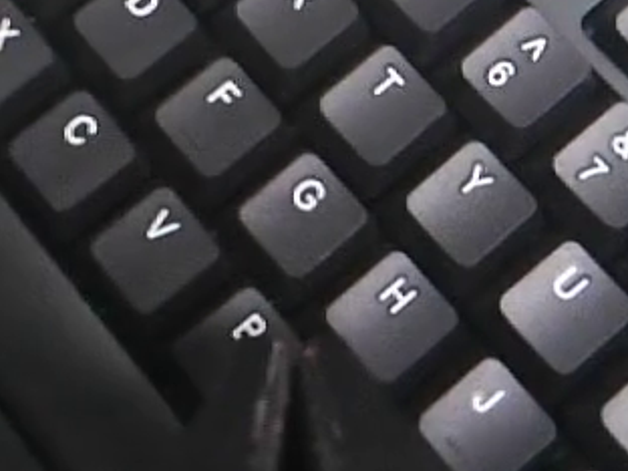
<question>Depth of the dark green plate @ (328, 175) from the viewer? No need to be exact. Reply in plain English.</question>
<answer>I don't see any dark green plate in this image.</answer>
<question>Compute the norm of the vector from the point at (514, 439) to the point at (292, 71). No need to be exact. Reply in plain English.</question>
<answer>The direct distance between the point at (514, 439) and the point at (292, 71) works out to 6 cm.</answer>
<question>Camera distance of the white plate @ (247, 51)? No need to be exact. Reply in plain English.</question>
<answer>I'd need a view that shows the white plate, and this one doesn't.</answer>
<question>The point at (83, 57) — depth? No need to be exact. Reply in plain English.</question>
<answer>The z-distance from the camera to the point at (83, 57) is 14 cm.</answer>
